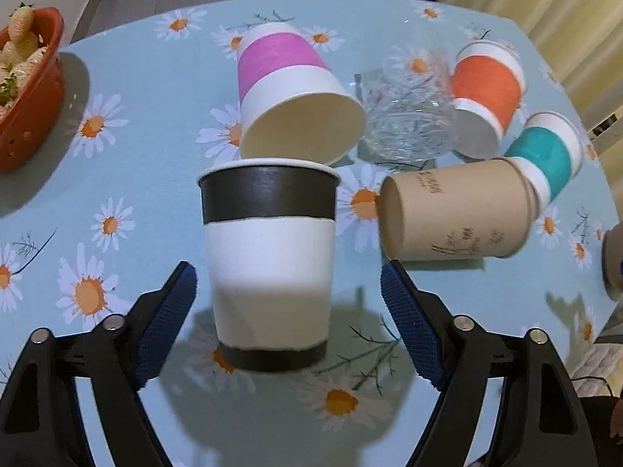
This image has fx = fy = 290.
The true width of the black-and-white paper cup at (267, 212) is 2 inches.
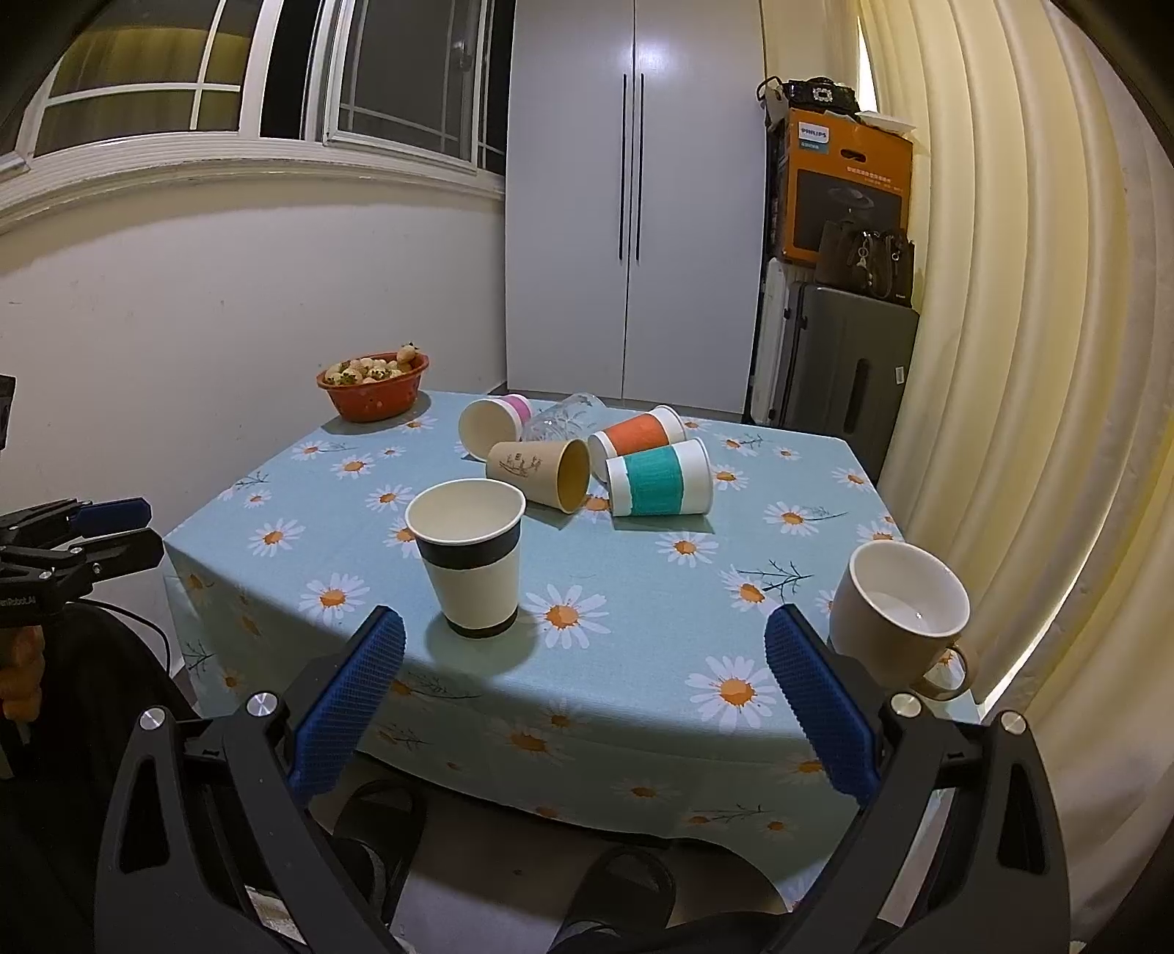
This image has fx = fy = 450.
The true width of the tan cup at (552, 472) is 2 inches.
